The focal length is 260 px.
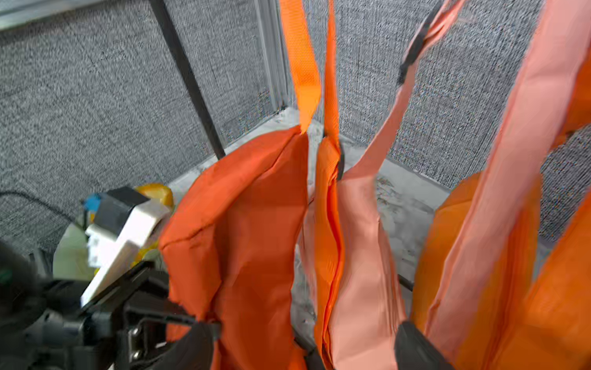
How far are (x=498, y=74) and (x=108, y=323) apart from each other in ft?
2.018

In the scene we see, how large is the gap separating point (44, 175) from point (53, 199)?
0.056 metres

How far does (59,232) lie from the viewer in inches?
25.08

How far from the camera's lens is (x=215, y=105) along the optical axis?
2.458 feet

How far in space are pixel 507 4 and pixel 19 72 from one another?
80.8cm

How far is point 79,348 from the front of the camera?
0.207m

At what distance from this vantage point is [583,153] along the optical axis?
41.4 centimetres

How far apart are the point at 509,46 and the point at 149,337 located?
0.602 m

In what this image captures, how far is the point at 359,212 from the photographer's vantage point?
0.836ft

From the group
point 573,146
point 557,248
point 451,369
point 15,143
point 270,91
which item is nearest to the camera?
point 451,369

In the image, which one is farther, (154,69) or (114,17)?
(154,69)

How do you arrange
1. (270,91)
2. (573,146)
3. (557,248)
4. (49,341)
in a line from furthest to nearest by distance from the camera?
(270,91)
(573,146)
(49,341)
(557,248)

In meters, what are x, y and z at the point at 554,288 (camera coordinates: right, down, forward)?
(0.118, 0.044, 0.114)

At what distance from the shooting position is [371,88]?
64.1 cm

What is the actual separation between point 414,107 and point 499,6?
211mm

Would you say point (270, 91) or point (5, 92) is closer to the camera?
point (5, 92)

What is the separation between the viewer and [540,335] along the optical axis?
4.93 inches

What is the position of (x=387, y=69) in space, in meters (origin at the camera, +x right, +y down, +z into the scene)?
(0.206, -0.238, 0.583)

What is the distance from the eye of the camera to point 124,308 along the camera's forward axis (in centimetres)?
23.5

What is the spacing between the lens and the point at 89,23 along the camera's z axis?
0.515 meters

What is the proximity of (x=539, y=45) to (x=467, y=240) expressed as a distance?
0.089m

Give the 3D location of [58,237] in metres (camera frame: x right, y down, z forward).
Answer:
(-0.555, 0.116, 0.640)

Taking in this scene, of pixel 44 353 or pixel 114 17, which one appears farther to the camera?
pixel 114 17
